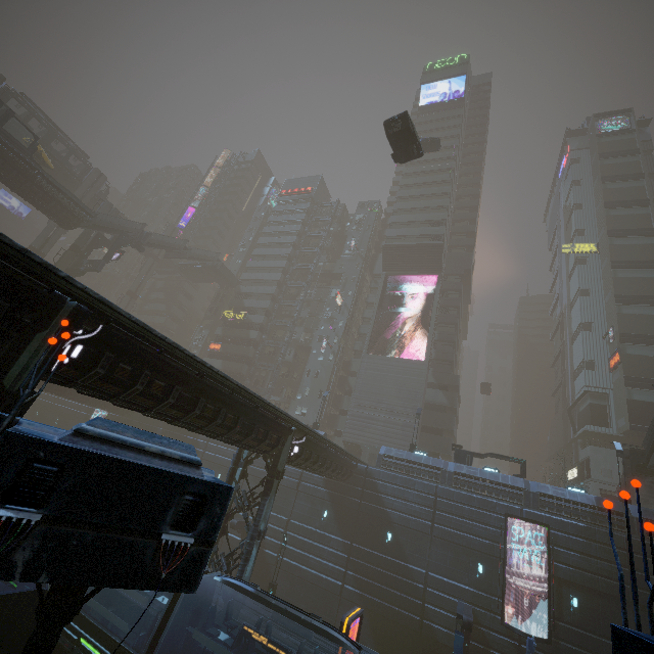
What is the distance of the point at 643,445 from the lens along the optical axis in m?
26.2

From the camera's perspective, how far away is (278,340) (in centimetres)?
5597

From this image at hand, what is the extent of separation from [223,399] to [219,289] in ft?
184

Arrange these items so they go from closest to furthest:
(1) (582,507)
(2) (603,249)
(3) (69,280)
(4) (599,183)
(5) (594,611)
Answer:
(3) (69,280), (5) (594,611), (1) (582,507), (2) (603,249), (4) (599,183)

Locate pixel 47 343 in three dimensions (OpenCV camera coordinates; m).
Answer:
(-6.94, 0.42, 8.12)

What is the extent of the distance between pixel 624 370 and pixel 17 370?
55305 millimetres

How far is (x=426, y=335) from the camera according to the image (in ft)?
219

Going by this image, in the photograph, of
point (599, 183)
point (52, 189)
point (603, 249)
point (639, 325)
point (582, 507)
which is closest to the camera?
point (582, 507)

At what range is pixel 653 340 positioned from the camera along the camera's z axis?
40906 millimetres

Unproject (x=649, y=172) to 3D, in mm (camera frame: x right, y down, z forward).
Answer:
(54750, -26291, 55531)

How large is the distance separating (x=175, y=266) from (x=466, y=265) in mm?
53873

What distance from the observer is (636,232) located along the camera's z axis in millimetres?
48344

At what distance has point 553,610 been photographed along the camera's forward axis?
21.0 m

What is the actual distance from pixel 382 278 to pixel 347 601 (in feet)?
134

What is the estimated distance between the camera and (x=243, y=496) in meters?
17.9

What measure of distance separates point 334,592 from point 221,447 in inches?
680

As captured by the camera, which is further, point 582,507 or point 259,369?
point 259,369

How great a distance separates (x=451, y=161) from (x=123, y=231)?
173ft

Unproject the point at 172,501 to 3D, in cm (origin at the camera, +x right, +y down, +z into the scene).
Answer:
(-191, 215, 404)

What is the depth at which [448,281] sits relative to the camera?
52062 millimetres

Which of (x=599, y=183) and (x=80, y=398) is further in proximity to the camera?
(x=599, y=183)

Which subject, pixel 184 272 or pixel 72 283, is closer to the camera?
pixel 72 283

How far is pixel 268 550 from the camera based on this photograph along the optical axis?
28.8m
